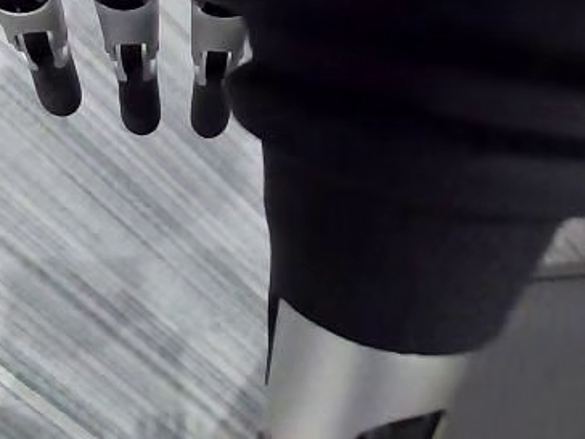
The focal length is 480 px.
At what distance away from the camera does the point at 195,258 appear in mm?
654

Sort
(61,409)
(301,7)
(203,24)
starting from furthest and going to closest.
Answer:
(61,409), (203,24), (301,7)

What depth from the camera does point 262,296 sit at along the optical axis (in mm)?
702

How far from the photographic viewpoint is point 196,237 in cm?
65.8

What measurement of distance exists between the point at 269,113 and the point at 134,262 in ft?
1.93

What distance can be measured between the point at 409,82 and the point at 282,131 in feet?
0.05

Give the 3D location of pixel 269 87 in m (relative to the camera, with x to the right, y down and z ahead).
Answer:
(-0.003, -0.017, 0.061)

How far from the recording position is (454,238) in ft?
0.21

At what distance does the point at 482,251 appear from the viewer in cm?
6.6

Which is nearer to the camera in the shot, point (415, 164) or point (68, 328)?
point (415, 164)

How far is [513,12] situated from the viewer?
0.05 metres

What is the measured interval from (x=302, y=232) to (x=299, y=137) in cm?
1.6

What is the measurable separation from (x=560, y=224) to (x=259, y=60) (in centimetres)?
4.5

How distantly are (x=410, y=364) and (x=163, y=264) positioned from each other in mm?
585

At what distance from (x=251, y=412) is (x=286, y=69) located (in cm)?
68.1

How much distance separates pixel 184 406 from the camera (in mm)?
626

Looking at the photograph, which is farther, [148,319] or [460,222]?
[148,319]

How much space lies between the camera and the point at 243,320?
0.68m

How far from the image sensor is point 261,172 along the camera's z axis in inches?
28.45

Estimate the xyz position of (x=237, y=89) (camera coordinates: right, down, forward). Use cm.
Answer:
(-0.8, -1.8, 6.6)

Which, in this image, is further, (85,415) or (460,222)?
(85,415)

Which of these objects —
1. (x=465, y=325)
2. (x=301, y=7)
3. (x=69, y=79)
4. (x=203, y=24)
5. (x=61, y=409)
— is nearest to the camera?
(x=301, y=7)

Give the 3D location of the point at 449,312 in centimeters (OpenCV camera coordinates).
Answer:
(2.2, 1.3, 7.3)
